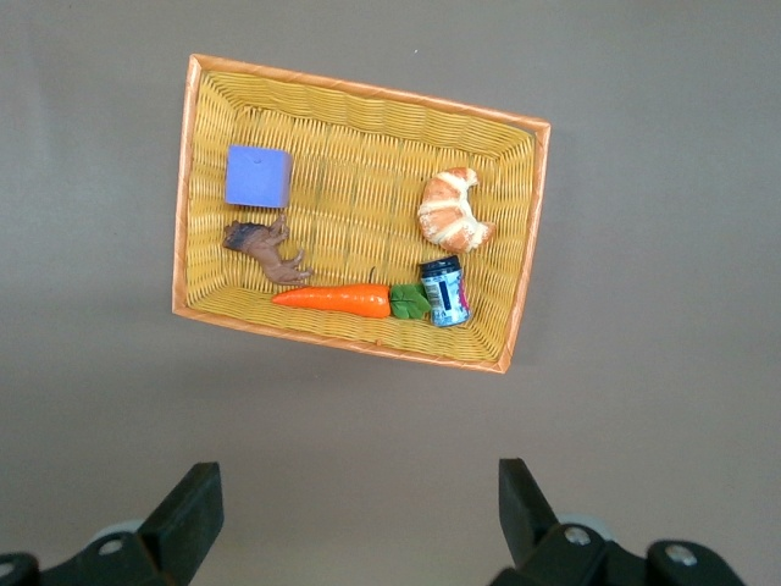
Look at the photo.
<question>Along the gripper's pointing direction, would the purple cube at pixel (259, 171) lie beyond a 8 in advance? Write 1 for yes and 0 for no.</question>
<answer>1</answer>
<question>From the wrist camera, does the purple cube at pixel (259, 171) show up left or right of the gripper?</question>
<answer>Left.</answer>
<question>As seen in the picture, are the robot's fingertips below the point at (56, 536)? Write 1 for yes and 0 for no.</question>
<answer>0.</answer>
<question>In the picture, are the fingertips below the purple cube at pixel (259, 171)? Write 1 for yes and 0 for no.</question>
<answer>1.</answer>
